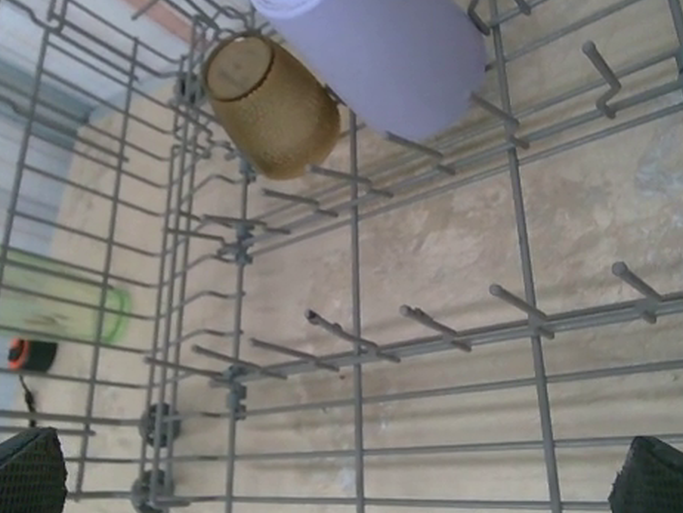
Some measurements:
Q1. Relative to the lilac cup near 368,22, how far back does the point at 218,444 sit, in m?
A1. approximately 0.188 metres

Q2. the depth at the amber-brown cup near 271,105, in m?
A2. approximately 0.346 metres

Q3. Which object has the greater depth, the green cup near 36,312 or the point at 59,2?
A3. the point at 59,2

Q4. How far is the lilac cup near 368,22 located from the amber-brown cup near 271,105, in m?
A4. approximately 0.102 metres

